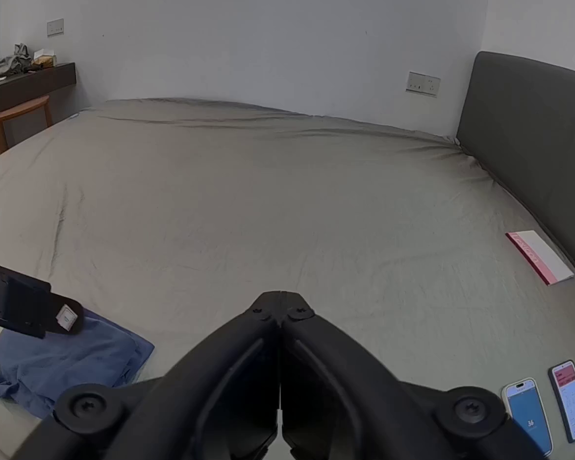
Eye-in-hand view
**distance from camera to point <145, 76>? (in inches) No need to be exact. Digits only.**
48

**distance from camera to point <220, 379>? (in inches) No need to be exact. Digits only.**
3

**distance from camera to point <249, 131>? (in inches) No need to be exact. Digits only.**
40

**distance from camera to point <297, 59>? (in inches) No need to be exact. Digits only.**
44

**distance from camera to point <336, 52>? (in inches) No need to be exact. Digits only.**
43

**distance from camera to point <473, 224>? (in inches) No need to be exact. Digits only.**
26

